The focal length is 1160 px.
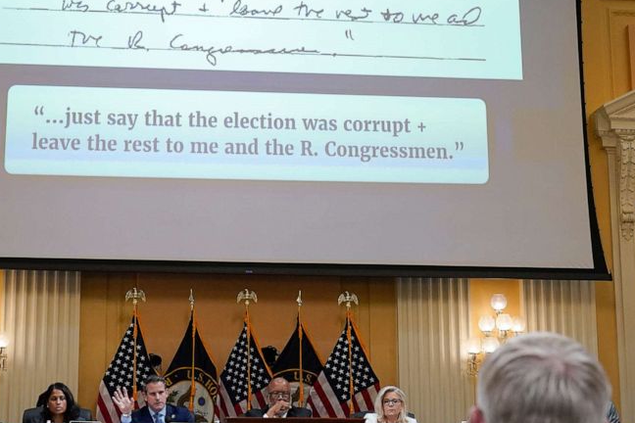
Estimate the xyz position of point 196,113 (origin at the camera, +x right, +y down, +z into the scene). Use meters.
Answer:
(-0.95, -0.78, 9.13)

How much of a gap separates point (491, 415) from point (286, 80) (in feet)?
25.7

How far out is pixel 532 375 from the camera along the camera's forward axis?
5.37ft

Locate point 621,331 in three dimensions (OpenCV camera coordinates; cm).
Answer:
(263, 104, 1022)

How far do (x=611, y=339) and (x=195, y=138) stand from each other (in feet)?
13.3

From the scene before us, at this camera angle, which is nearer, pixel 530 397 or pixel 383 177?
pixel 530 397

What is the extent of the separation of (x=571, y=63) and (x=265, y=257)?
3.13 meters

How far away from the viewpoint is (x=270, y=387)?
815 centimetres

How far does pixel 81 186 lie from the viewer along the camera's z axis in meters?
8.91

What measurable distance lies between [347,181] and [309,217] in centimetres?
43

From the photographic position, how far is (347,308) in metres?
9.79

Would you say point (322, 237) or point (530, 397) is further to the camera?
point (322, 237)

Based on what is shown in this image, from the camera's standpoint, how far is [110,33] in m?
9.19

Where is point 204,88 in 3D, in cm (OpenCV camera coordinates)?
(-90, -98, 919)

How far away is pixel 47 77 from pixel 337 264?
107 inches

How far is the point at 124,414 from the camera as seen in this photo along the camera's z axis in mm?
7803

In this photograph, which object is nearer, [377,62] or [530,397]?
[530,397]

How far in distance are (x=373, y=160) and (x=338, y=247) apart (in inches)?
29.7

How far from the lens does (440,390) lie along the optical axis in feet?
32.2

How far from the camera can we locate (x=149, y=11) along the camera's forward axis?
929 centimetres

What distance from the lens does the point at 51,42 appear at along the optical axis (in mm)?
9085
